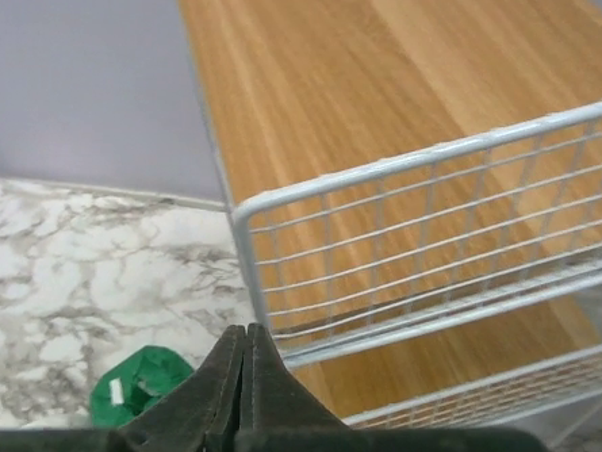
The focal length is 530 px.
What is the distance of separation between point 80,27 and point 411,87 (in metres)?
0.490

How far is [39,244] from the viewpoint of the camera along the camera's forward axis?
2.434 feet

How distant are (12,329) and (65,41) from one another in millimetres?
364

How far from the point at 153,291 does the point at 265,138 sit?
19.71 inches

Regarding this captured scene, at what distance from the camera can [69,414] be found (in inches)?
22.71

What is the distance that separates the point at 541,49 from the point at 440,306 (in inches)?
5.56

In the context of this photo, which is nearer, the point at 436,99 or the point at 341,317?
the point at 341,317

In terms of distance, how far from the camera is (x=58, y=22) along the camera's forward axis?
1.948ft

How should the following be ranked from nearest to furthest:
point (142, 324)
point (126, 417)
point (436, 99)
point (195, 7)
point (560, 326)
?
1. point (436, 99)
2. point (195, 7)
3. point (560, 326)
4. point (126, 417)
5. point (142, 324)

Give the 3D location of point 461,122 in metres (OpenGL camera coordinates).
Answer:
(0.065, 0.041, -0.222)

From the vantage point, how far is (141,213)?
76.4 cm

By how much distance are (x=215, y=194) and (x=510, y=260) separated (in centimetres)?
61.8

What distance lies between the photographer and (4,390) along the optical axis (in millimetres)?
602

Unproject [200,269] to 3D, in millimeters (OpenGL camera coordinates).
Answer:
(-132, -58, -692)

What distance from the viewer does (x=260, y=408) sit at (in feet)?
0.275

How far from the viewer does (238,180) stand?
20.9 cm

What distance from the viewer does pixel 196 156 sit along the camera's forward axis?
0.712 meters

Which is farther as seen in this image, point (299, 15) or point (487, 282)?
point (299, 15)

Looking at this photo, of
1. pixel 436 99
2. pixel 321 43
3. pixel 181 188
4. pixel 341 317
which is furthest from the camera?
pixel 181 188

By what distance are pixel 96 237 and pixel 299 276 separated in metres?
0.640

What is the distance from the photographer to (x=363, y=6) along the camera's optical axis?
0.282 m

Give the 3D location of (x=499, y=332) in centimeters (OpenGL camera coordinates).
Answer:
(12.1, -6.5, -32.7)

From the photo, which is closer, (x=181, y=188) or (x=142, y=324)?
(x=142, y=324)
